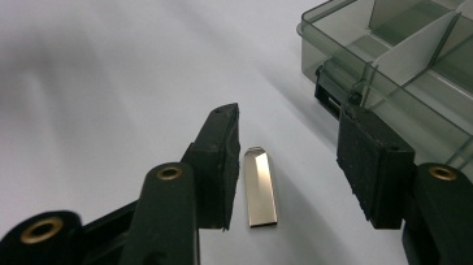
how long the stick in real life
37mm.
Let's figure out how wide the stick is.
12mm.
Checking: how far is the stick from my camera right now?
132mm.
